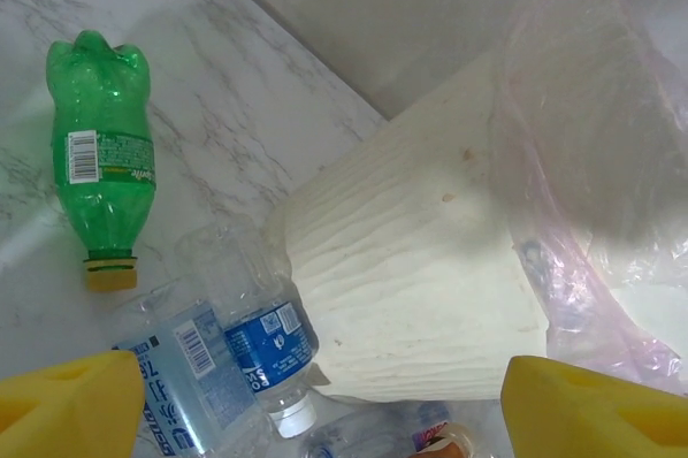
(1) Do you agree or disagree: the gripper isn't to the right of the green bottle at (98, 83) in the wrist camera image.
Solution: disagree
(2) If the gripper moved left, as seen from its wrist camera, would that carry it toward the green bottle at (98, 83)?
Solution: yes
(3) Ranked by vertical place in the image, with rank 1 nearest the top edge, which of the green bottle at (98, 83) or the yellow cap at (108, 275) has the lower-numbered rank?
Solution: the green bottle
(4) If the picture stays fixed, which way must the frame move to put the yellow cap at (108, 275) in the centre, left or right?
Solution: left
